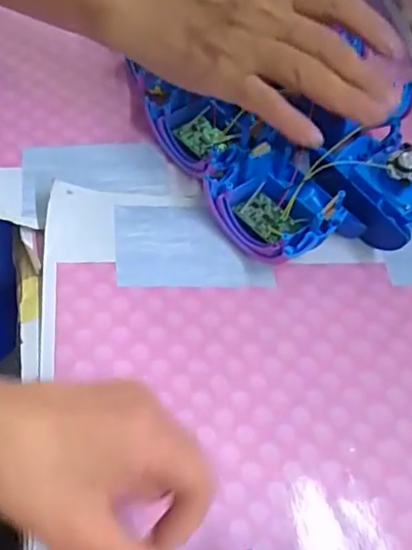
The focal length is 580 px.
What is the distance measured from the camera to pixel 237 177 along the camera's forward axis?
0.421 meters

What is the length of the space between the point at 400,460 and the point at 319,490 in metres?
0.056

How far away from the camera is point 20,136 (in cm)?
44.5

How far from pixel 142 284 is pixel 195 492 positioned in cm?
17.6

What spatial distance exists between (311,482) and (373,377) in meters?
0.084

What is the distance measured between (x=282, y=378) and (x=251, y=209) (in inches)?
4.85

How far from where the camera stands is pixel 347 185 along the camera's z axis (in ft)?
1.379

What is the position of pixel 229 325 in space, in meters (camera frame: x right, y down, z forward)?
(0.014, 0.034, 0.379)

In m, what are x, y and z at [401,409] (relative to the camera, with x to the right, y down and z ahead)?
(0.118, 0.084, 0.363)

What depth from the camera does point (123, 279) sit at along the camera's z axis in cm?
38.7

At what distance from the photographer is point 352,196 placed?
1.388 ft

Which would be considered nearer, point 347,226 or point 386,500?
point 386,500

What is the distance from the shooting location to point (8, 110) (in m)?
0.462

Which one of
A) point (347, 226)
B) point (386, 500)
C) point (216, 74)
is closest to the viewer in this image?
point (386, 500)

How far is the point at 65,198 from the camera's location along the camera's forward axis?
0.404m

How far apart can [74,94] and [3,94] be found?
5.8 centimetres

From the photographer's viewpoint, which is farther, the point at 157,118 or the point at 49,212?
the point at 157,118

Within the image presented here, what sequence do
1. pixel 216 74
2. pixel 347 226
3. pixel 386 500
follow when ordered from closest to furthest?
pixel 386 500 → pixel 216 74 → pixel 347 226

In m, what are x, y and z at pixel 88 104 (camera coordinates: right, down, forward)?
(-0.098, -0.137, 0.476)

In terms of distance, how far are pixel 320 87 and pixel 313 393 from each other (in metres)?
0.185

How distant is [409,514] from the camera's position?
1.068 ft

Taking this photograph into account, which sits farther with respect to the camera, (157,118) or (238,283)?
(157,118)

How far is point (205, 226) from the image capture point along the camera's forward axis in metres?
0.425
